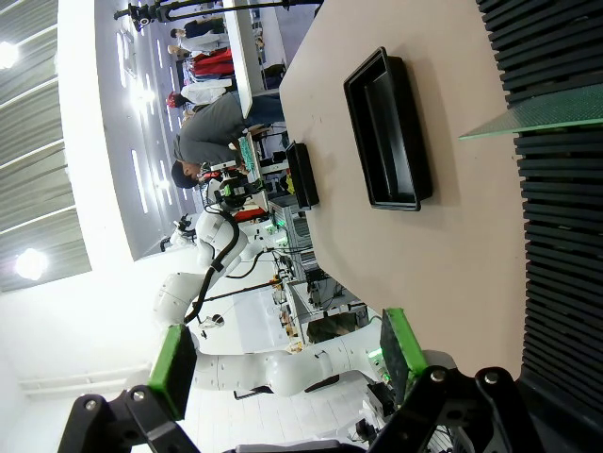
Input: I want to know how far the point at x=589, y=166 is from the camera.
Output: 15.2 cm
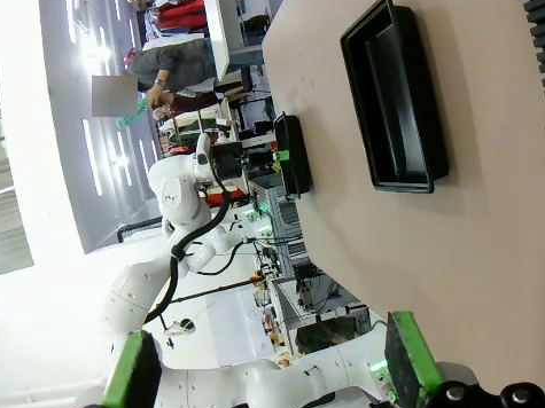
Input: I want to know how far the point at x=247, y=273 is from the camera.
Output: 317.1 cm
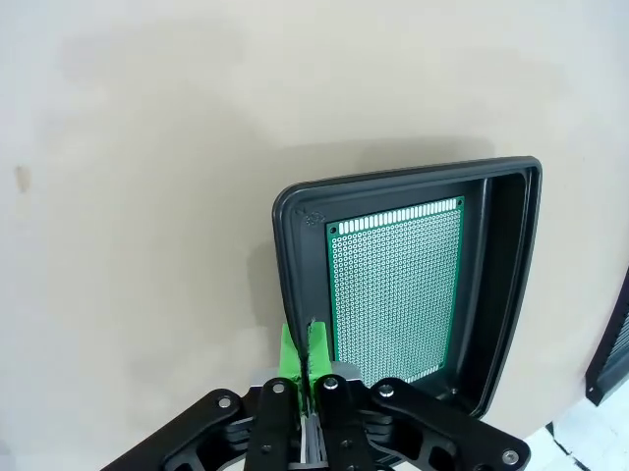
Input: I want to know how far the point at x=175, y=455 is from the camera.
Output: 7.4 cm
